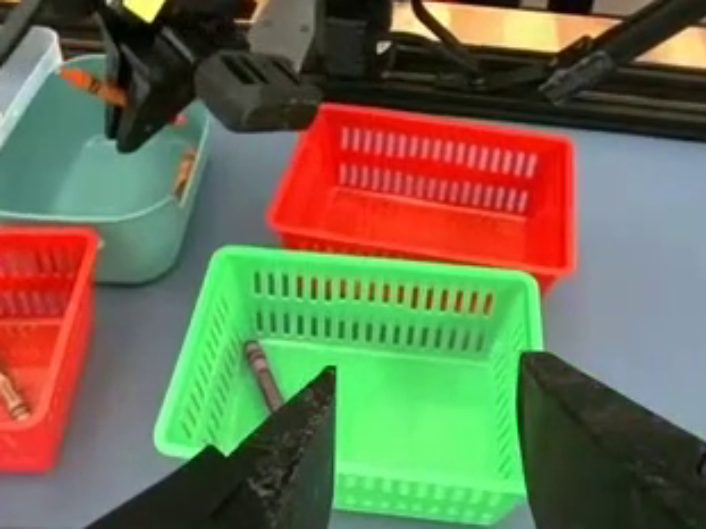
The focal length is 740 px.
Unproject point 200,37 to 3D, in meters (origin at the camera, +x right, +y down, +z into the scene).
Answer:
(-0.070, -0.104, 0.334)

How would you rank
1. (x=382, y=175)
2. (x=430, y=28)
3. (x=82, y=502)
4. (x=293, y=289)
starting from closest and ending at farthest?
(x=82, y=502) → (x=293, y=289) → (x=382, y=175) → (x=430, y=28)

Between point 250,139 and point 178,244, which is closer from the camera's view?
point 178,244

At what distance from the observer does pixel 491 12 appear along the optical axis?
2.093 feet

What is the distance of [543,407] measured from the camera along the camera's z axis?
0.301ft

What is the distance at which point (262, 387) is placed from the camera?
1.162ft

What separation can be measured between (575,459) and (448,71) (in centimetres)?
48.9

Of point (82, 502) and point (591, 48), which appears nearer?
point (82, 502)

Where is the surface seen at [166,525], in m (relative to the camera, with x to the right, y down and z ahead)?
(-0.015, 0.021, 0.058)

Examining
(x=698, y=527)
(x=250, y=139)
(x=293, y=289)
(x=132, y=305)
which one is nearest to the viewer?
(x=698, y=527)

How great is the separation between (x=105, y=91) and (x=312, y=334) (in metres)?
0.165

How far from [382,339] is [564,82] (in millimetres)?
239

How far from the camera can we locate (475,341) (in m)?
0.369

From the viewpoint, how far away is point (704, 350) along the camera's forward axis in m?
0.386

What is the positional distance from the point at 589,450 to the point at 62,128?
0.449 meters

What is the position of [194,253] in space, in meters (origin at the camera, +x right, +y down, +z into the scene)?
(-0.092, -0.007, 0.425)

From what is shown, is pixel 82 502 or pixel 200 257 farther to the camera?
pixel 200 257

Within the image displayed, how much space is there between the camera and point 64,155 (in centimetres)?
46.4

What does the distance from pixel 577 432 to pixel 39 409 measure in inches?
9.97

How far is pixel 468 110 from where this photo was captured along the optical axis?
0.519 meters

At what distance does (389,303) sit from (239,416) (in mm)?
90

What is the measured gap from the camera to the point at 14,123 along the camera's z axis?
410 millimetres

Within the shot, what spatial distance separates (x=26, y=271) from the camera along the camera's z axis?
36.6 centimetres
